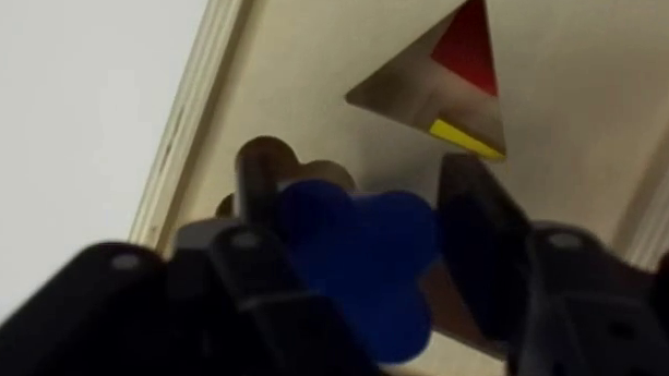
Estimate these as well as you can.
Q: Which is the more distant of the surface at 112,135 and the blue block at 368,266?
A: surface at 112,135
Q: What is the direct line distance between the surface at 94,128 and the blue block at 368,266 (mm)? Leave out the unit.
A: 264
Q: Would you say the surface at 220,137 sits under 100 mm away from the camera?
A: no
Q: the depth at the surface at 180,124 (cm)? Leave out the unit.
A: 25
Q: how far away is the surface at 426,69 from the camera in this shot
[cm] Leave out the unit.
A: 34
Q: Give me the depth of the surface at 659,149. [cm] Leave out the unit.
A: 24
